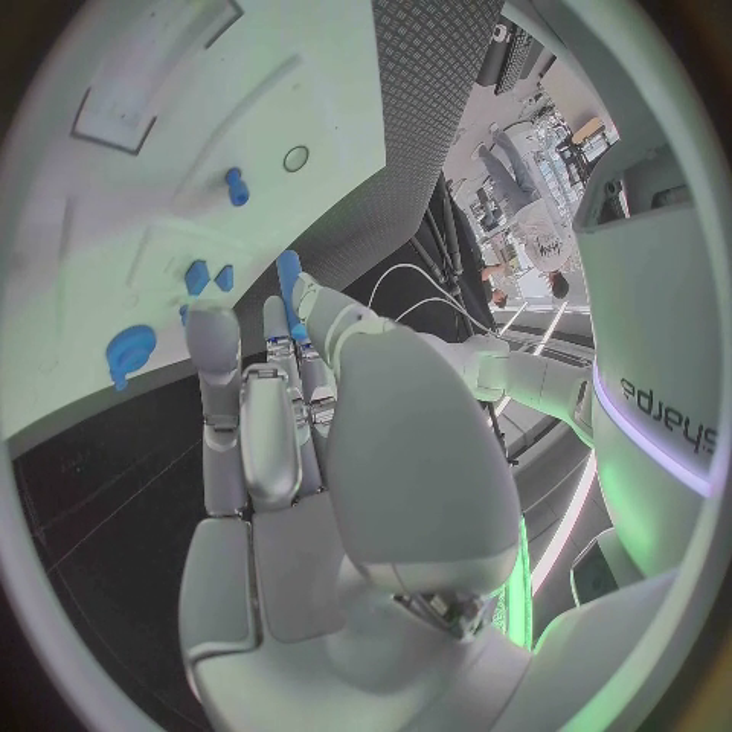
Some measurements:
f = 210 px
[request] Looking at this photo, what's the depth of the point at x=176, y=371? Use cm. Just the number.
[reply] 30.1
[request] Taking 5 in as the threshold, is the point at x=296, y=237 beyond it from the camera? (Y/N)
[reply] Y
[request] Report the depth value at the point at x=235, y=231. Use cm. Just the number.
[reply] 15.6
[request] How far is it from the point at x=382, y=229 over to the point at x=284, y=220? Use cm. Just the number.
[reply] 26.4
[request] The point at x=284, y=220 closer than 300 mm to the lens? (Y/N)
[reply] Y
